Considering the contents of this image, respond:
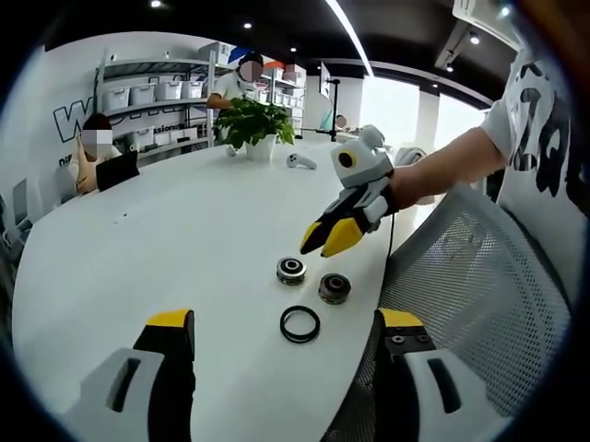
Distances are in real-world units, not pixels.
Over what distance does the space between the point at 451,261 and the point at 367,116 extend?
5.256 m

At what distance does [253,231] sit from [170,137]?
244.9 cm

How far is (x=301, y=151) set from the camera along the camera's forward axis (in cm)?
113.9

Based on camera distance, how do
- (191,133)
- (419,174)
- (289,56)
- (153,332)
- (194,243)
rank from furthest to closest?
1. (289,56)
2. (191,133)
3. (194,243)
4. (419,174)
5. (153,332)

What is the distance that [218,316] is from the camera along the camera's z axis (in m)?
0.207

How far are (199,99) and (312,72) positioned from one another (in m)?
4.067

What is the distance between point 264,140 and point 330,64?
17.543ft

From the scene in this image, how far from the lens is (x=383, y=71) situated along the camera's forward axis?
3.515 metres

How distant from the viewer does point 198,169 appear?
2.428 ft

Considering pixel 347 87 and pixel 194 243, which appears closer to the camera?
pixel 194 243

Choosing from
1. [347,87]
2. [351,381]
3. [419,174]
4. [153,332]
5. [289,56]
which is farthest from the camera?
[347,87]

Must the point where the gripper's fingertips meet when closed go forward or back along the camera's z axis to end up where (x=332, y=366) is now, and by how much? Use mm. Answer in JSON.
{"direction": "forward", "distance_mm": 48}

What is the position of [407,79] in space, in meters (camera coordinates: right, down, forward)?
(2.969, -3.770, 3.343)

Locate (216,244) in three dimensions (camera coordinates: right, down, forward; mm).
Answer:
(-136, 35, 328)

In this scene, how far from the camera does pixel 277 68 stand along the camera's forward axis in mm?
2891

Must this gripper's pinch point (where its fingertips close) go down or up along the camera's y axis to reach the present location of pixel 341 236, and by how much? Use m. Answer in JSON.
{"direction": "up", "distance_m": 0.046}

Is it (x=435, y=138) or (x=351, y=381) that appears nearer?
(x=351, y=381)

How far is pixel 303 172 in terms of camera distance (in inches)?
29.09

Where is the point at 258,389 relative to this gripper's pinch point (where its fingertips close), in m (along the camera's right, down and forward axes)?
(-0.037, 0.101, 0.022)

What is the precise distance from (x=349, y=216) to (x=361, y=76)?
566.7 centimetres

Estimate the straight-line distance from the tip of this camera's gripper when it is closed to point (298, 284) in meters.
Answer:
0.151

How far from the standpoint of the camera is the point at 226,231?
1.198 ft

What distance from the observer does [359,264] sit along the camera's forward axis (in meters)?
0.305

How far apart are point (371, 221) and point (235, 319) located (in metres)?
0.199

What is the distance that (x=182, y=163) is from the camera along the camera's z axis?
0.848 metres

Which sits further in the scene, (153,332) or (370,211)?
(370,211)

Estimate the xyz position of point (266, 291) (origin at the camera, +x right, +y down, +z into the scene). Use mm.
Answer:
(-35, 90, 250)
